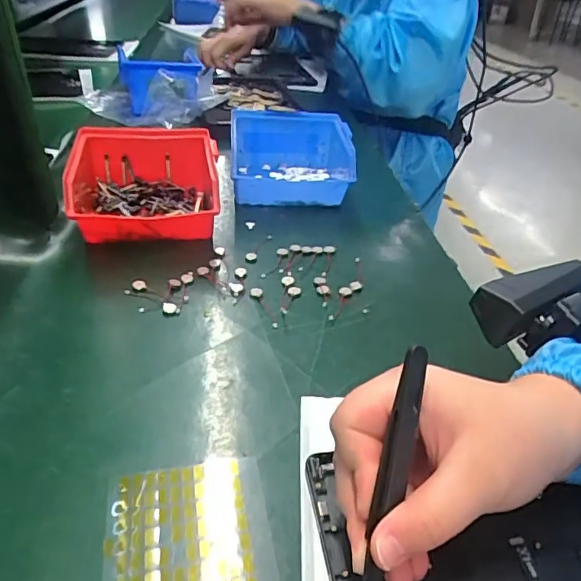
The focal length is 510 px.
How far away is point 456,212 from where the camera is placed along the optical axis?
1968 millimetres

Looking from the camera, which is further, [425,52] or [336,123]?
[425,52]

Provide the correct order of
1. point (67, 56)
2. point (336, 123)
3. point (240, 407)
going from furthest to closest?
point (67, 56) → point (336, 123) → point (240, 407)

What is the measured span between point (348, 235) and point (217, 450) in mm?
272

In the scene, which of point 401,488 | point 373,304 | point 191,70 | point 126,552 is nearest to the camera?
point 401,488

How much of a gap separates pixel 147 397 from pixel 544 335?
0.228 metres

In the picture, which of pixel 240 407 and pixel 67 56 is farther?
pixel 67 56

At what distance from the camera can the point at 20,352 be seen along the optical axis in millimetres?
328

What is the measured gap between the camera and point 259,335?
0.358 m

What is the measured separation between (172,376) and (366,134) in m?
0.746

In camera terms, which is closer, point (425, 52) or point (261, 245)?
point (261, 245)

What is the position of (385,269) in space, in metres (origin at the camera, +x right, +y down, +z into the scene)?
(0.082, -0.018, 0.437)

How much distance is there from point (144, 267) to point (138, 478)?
8.49 inches

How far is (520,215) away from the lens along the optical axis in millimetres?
2186

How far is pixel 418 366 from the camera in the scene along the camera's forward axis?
0.701 ft

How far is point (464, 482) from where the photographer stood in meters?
0.199

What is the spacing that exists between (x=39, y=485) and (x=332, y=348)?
0.629 ft

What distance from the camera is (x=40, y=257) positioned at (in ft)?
1.333

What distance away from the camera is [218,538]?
23.7 cm

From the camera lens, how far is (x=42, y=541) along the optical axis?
0.233 meters

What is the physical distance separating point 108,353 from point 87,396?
0.122 feet

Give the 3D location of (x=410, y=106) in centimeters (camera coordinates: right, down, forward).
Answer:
(17.2, -26.4, 73.1)

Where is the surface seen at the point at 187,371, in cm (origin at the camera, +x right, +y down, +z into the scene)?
(-6.6, 5.2, 32.6)
